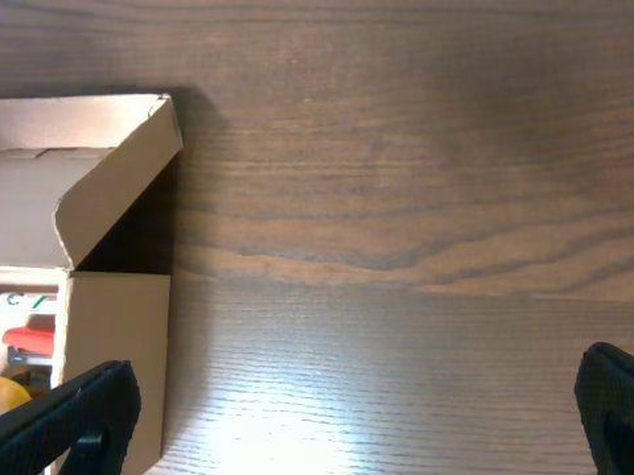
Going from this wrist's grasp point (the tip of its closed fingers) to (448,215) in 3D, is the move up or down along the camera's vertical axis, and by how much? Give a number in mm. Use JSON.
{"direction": "up", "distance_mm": 49}

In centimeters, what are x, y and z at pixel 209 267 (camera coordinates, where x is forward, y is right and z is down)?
(31.9, -7.8, 2.2)

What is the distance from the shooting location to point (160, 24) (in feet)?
1.13

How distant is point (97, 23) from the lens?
356 mm

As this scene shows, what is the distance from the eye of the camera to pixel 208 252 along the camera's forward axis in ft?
1.05

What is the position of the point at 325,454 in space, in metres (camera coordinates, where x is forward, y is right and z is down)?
(0.290, 0.006, 0.147)

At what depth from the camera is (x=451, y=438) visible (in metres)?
0.27

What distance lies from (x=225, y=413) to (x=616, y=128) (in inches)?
12.94

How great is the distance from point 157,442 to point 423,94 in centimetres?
30.9

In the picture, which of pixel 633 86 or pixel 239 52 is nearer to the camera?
pixel 633 86

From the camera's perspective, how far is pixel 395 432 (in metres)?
0.28

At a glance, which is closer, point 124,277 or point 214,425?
point 124,277

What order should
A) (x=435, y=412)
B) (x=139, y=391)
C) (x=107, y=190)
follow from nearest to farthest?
(x=139, y=391)
(x=107, y=190)
(x=435, y=412)

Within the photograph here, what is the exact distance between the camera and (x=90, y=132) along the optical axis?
0.34 meters

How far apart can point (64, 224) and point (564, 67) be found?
1.036 feet

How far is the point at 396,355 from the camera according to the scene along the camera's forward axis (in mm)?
285

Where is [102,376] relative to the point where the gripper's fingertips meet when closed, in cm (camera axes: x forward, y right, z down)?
(-1.5, -4.5, -0.9)

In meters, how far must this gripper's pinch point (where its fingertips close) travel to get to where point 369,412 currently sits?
0.21

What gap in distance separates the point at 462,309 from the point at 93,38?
35.5 cm

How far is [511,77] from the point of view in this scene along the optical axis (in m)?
0.28

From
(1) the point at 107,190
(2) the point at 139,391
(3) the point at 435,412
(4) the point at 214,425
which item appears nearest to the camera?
(2) the point at 139,391

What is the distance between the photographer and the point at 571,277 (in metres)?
0.27

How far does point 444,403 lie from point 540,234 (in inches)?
5.03

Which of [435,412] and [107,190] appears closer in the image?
[107,190]

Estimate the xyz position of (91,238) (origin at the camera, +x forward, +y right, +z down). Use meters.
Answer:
(0.237, -0.121, 0.000)

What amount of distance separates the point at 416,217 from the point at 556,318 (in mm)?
111

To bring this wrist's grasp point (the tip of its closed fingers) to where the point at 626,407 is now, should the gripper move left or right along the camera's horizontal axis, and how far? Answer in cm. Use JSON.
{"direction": "right", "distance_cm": 4.6}
